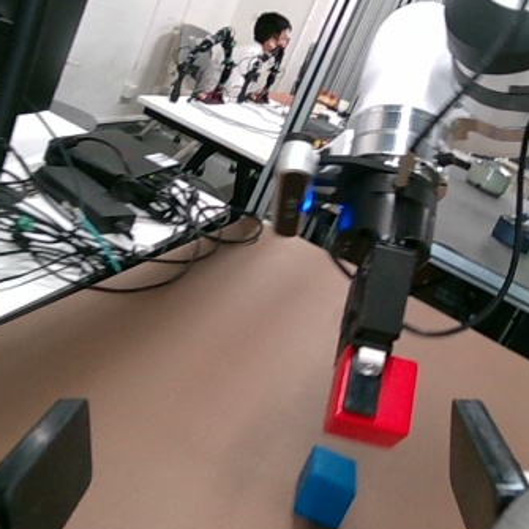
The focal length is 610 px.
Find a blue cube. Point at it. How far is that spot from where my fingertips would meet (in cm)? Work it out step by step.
Where the fingertips would meet: at (273, 412), depth ≈ 16.4 cm
Blue cube: at (326, 490), depth ≈ 60.5 cm
Forward = object depth − fingertip depth = 60.5 − 16.4 = 44.1 cm
Right of the fingertips ≈ 2.5 cm
Down from the fingertips ≈ 24.5 cm
Total distance = √(forward² + right² + down²) = √(44.1² + 2.5² + 24.5²) = 50.5 cm
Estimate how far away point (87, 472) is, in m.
0.15
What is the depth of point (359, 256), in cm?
51.2
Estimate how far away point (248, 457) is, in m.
0.66
